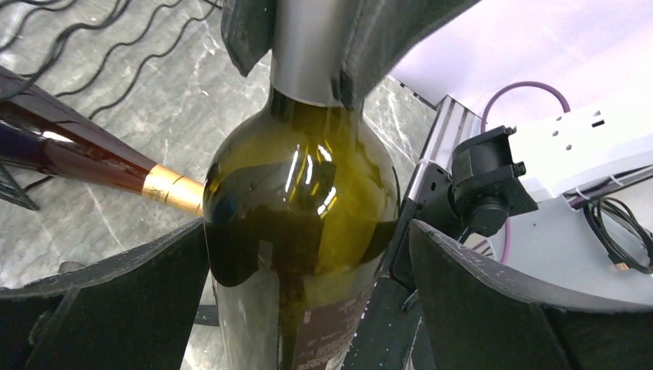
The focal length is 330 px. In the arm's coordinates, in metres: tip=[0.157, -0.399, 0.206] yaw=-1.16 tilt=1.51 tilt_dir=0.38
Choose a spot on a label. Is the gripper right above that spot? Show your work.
Label: at (329, 323)
Where the gripper would land: (312, 226)
Gap right in the image: about 0.006 m
Gap up in the image: about -0.042 m
Image right, in the arm's axes = (cos(yaw), sin(yaw)) = (cos(-1.16), sin(-1.16)) = (0.399, -0.917)
Image up, in the arm's axes = (-sin(yaw), cos(yaw)) = (0.917, 0.399)
Move = gap right * image right + gap up * image up = 0.006 * (0.399, -0.917) + (-0.042) * (0.917, 0.399) = (-0.036, -0.022) m
Goal = tip + move = (0.157, -0.399) + (-0.036, -0.022) = (0.121, -0.421) m
Distance to move = sqrt((-0.036)^2 + (-0.022)^2) = 0.042 m
Lined up (within 0.02 m)? 0.042 >= 0.02, so no
